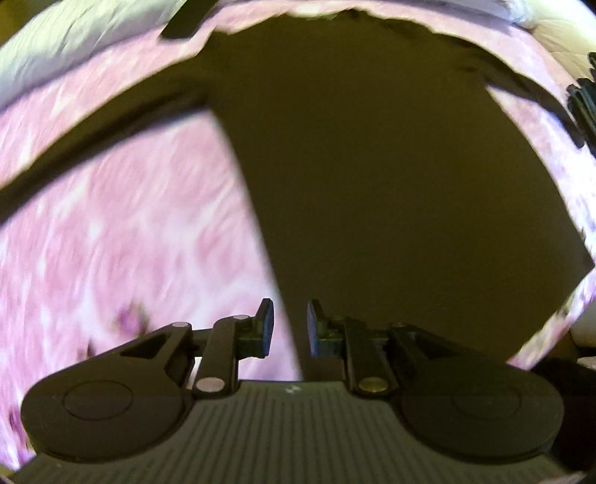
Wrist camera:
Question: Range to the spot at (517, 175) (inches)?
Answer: The spot at (517, 175) sits about 12.1 inches away.

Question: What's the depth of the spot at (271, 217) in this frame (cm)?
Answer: Close to 29.0 centimeters.

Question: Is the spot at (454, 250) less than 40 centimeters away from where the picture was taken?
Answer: Yes

